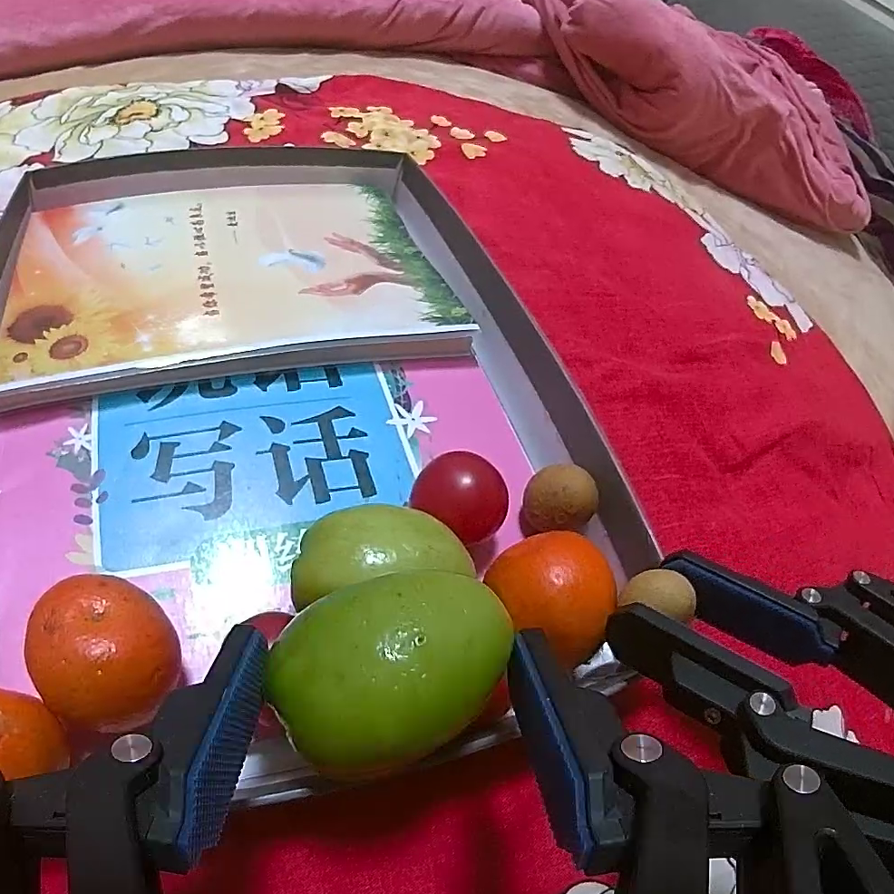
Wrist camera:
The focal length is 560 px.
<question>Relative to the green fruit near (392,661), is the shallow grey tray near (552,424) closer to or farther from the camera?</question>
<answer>Farther.</answer>
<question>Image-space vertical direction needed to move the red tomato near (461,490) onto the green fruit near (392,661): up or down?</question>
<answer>Down.</answer>
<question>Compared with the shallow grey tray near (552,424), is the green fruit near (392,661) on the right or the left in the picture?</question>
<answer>Left.</answer>
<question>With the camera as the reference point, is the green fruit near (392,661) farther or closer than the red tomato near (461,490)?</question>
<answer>Closer.</answer>
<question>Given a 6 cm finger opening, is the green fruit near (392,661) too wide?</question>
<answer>No.</answer>
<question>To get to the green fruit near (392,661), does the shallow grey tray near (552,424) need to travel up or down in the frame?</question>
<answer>Down.</answer>
